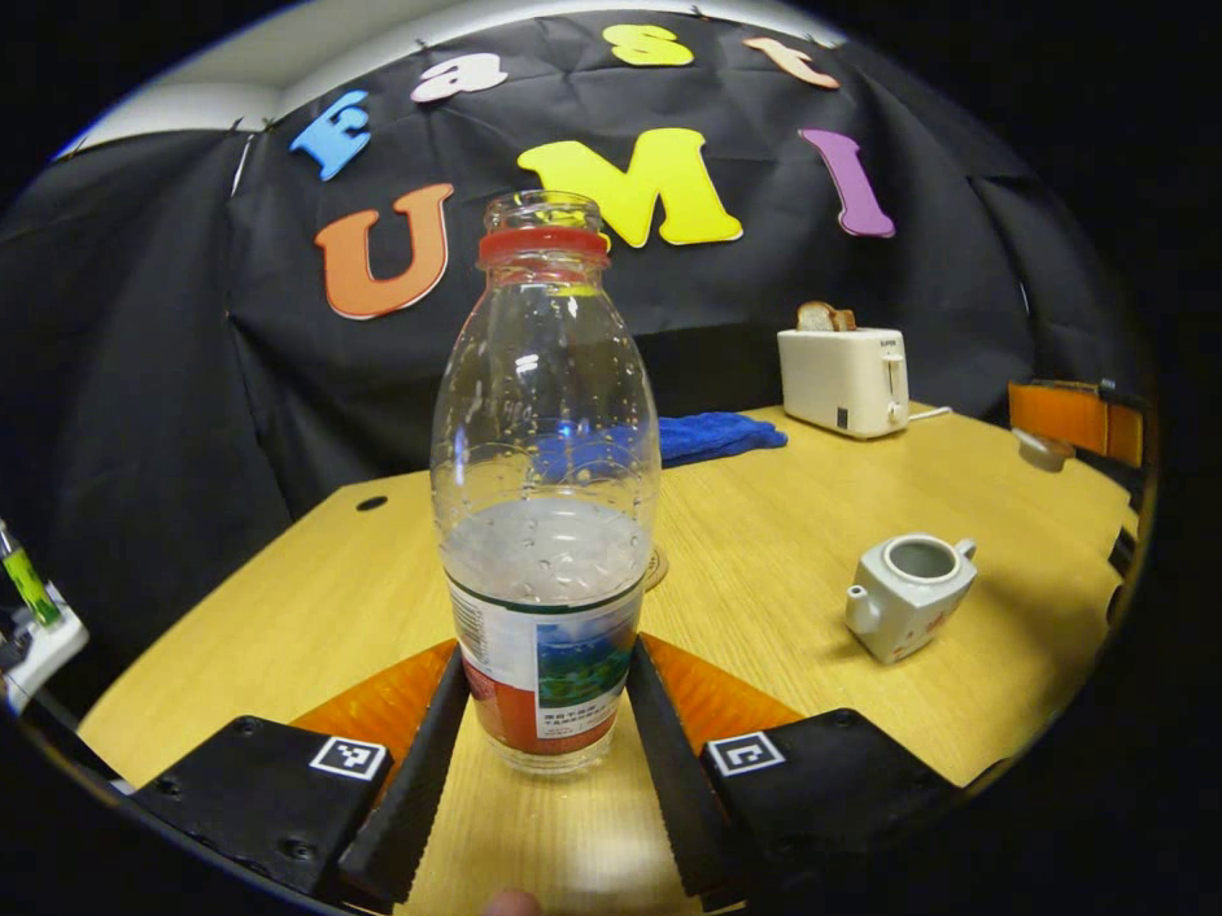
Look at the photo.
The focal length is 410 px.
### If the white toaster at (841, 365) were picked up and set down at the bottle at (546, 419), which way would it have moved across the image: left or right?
left

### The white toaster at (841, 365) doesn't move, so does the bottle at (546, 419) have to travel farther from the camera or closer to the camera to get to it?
farther

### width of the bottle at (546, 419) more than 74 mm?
no

